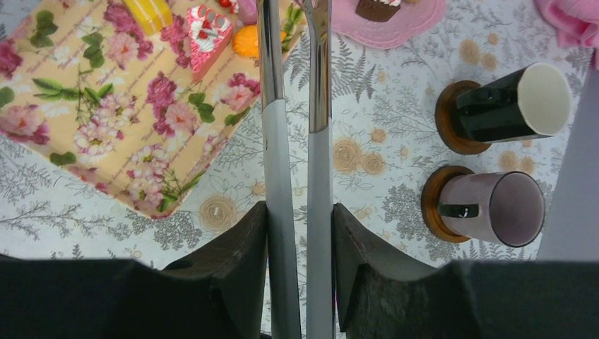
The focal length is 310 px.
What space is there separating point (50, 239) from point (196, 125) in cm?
17.9

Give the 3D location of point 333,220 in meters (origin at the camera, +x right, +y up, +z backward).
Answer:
(0.012, -0.019, -0.125)

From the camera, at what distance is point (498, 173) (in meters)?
0.358

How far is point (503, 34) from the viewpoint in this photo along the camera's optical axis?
0.482 metres

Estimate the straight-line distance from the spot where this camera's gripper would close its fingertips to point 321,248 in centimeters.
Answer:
2.8

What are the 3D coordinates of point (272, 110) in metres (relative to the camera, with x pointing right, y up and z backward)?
(-0.013, 0.028, -0.137)

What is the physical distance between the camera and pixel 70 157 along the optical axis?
0.299 meters

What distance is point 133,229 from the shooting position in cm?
31.6

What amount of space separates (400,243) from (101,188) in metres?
0.356

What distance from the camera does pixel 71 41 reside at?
0.302 m

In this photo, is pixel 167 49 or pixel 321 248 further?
pixel 167 49

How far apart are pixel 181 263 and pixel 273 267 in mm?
55

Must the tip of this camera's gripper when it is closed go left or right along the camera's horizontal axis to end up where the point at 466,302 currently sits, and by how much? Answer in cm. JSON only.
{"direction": "right", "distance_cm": 1.8}

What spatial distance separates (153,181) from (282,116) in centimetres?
23.8

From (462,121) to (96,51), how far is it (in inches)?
17.41

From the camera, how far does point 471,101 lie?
0.346 meters

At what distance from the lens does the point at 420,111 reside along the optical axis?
429mm

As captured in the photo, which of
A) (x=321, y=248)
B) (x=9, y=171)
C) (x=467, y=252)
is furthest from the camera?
(x=467, y=252)

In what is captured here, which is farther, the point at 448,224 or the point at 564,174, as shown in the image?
the point at 564,174

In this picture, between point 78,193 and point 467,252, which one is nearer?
point 78,193

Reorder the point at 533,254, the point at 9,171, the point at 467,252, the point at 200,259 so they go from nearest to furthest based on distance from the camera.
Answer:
the point at 200,259 < the point at 9,171 < the point at 467,252 < the point at 533,254

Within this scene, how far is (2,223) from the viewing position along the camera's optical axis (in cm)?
28.4

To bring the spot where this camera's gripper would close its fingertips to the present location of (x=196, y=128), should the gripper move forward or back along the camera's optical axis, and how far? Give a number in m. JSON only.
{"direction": "forward", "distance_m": 0.185}

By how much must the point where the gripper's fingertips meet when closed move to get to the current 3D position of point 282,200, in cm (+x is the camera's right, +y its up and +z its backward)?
(-0.7, 0.6, 1.9)

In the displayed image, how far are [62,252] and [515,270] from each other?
1.235 ft

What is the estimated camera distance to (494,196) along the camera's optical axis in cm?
40.7

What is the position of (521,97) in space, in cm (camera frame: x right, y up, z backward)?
(23.5, 8.1, -32.3)
